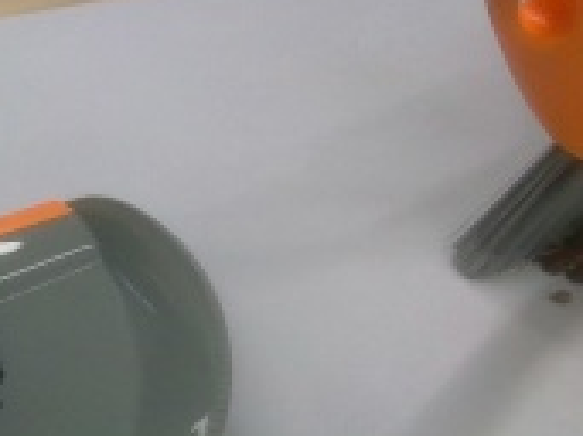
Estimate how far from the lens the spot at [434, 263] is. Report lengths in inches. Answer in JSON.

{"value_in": 11.0}

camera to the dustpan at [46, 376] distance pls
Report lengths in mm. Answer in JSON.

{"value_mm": 207}

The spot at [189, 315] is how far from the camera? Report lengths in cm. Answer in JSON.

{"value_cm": 22.7}

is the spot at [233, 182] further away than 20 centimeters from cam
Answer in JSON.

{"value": true}

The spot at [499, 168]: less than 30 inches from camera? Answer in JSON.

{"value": true}

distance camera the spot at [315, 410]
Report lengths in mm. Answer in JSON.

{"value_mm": 214}

